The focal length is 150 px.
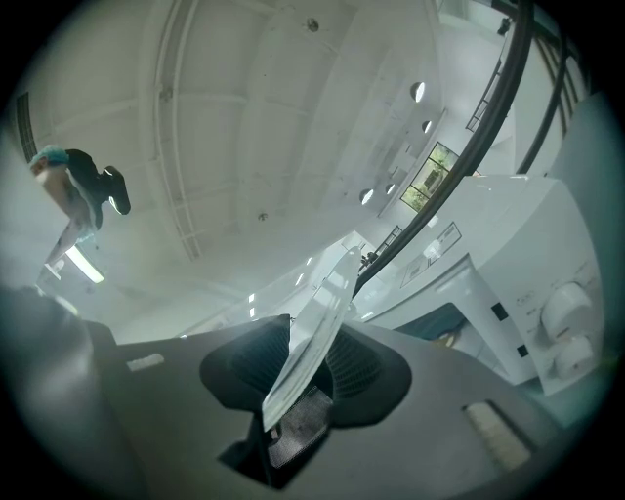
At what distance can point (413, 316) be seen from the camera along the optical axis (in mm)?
137

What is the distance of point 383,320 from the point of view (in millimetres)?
168

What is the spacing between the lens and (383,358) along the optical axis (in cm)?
5.4

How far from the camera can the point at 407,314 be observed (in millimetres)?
142

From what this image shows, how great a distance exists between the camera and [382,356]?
5.5 cm
